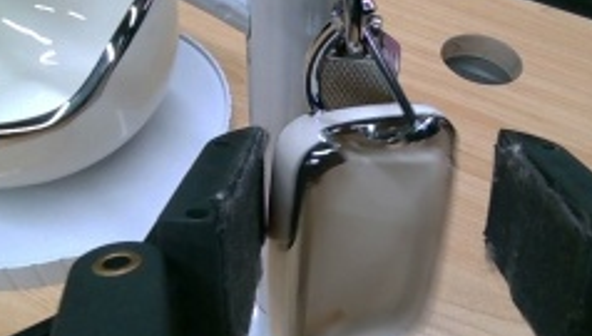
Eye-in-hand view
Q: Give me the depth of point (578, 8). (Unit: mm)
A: ~1538 mm
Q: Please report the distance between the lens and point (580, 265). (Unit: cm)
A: ~7.1 cm
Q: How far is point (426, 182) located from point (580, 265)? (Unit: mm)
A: ~28 mm
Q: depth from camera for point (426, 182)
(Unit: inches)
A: ~3.6 in
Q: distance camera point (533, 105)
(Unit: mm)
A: ~296 mm
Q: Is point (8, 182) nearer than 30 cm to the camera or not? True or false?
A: True
